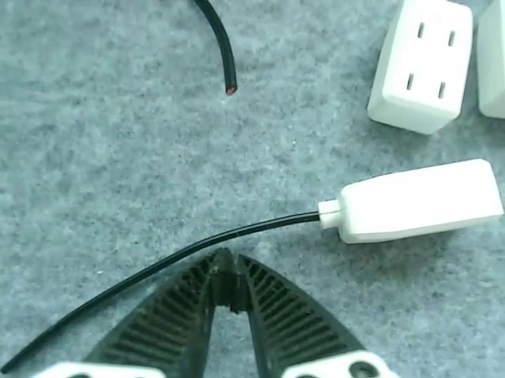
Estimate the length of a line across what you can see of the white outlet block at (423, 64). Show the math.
Actual size ≈ 3.2 cm
Edges: (380, 54), (466, 74)
Apparent size = √((466 − 380)² + (74 − 54)²) = 88 px
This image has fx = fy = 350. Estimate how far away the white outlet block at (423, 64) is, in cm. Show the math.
Distance = focal length × actual size / apparent size = 350 × 3.2 / 88 = 12.7 cm
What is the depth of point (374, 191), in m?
0.121
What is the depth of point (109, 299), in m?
0.137
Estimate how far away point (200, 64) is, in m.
0.155
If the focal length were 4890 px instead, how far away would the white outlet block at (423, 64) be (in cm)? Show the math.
Distance = focal length × actual size / apparent size = 4890 × 3.2 / 88 = 177.8 cm
